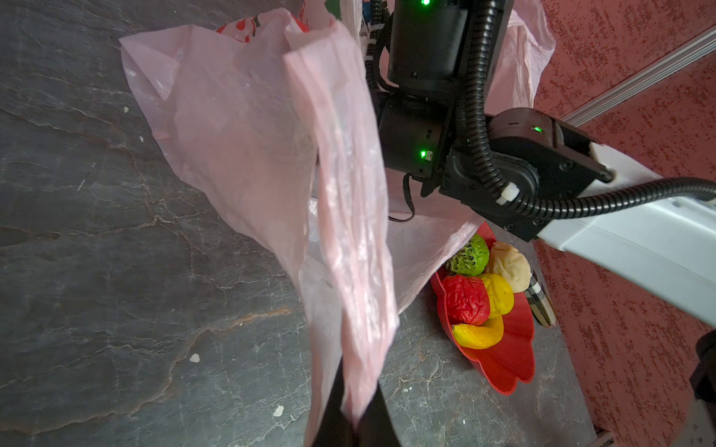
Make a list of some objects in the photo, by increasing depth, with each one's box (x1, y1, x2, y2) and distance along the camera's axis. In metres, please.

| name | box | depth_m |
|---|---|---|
| red toy vegetable | [443, 275, 490, 325] | 0.338 |
| yellow toy pepper | [452, 315, 504, 349] | 0.344 |
| yellow toy pepper | [478, 273, 514, 319] | 0.373 |
| green toy vegetable | [446, 234, 489, 276] | 0.380 |
| red plastic bowl | [430, 223, 535, 395] | 0.382 |
| beige toy bun | [484, 241, 531, 293] | 0.416 |
| plaid fabric case | [524, 273, 557, 327] | 0.537 |

